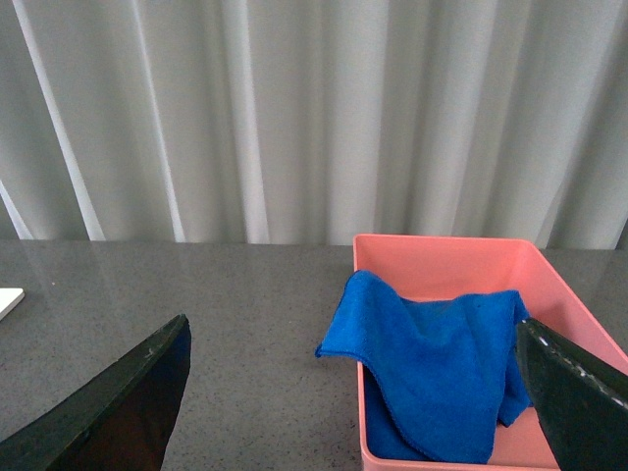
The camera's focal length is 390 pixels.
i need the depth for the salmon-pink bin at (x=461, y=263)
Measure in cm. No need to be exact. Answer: That's 56 cm.
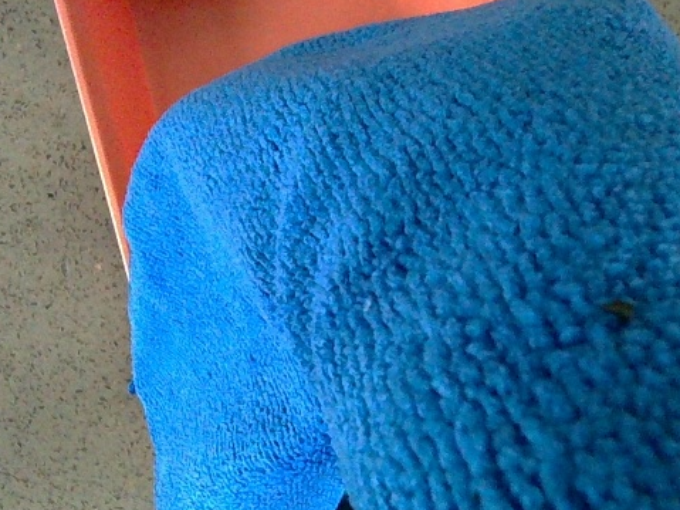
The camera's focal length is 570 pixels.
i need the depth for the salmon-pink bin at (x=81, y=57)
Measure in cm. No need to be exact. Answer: That's 22 cm.
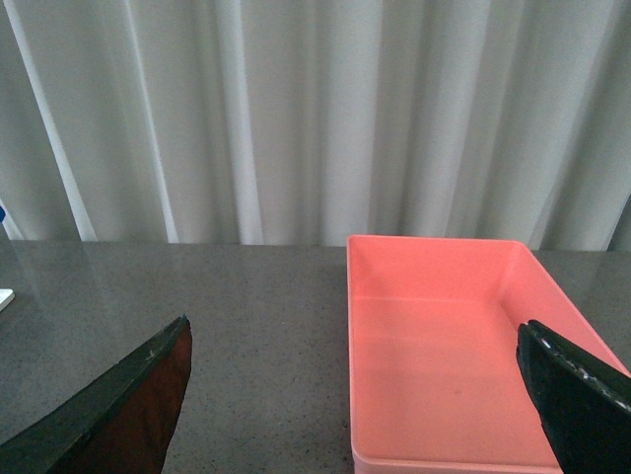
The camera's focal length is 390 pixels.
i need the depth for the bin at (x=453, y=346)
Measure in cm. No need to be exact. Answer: That's 51 cm.
